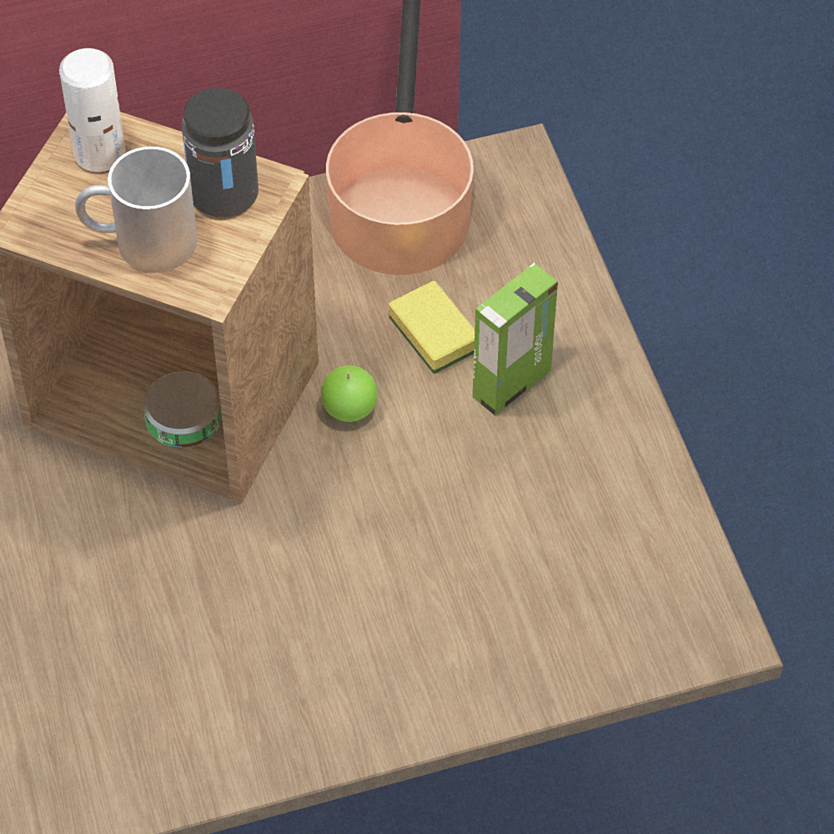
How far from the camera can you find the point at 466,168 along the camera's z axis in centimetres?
285.3

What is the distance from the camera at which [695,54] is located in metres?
4.174

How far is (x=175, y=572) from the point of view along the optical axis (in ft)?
8.579

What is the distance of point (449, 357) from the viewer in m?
2.756

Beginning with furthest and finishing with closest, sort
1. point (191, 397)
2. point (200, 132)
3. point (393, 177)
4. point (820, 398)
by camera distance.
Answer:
point (820, 398)
point (393, 177)
point (191, 397)
point (200, 132)

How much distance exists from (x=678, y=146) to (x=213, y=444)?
158.5cm

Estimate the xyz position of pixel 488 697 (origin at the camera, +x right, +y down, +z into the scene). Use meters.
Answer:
(0.074, 0.290, 2.529)

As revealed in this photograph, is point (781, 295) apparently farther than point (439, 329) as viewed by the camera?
Yes

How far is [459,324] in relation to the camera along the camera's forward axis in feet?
9.093

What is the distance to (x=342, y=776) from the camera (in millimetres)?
2477

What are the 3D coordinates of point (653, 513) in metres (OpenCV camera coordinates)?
(0.257, 0.105, 2.659)

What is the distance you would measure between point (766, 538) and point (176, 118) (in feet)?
3.507

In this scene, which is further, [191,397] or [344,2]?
[344,2]

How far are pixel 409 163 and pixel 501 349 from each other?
38.7cm

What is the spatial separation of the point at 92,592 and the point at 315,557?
0.240 meters

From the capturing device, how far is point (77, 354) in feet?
9.071

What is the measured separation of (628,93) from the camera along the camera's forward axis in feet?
13.523
